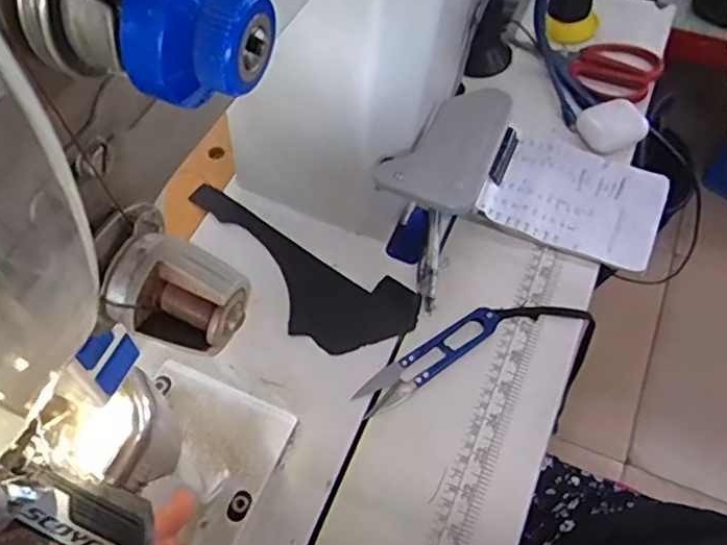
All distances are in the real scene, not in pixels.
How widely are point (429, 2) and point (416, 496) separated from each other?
11.67 inches

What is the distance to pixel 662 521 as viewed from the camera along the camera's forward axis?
1.845 feet

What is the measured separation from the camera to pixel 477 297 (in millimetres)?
487

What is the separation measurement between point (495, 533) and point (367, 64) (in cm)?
29.6

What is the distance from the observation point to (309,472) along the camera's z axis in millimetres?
419

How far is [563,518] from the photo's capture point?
56.1cm

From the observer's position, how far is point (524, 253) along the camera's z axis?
0.512 m

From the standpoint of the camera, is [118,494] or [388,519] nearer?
[118,494]

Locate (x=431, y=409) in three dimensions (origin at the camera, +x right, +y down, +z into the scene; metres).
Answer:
(0.047, 0.095, 0.437)

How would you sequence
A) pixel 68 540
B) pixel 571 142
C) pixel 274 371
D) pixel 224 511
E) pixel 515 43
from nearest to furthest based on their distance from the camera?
pixel 68 540, pixel 224 511, pixel 274 371, pixel 571 142, pixel 515 43

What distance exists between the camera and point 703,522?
21.96 inches

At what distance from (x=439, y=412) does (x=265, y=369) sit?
0.127 metres

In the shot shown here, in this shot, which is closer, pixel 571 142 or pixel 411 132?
pixel 411 132

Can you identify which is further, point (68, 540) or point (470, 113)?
point (470, 113)

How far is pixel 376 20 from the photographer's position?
32.8 centimetres

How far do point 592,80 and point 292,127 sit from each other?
13.45 inches

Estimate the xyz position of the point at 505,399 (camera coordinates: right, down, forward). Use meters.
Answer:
(0.099, 0.089, 0.442)

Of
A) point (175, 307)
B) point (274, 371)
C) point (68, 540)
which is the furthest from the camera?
point (274, 371)

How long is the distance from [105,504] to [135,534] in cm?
1.5

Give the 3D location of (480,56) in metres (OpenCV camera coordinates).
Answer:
(0.121, -0.224, 0.656)

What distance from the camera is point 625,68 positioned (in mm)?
624

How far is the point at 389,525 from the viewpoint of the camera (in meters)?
0.401

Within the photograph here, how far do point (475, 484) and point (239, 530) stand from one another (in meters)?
0.153
